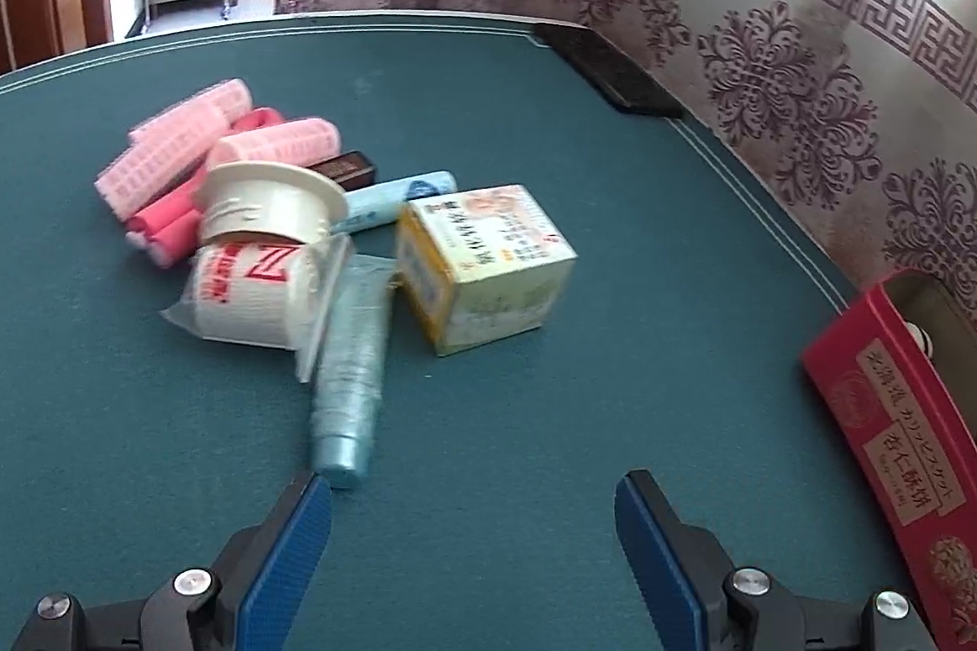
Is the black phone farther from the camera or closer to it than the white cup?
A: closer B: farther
B

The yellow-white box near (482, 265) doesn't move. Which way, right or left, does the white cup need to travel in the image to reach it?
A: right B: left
A

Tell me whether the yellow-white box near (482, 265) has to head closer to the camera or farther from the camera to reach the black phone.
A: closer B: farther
B

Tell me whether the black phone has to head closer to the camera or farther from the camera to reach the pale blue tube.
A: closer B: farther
A

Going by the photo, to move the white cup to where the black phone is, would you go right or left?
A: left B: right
B

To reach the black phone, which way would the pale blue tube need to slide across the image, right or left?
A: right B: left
A

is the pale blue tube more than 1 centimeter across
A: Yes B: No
A

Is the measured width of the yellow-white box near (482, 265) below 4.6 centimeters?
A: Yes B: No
B

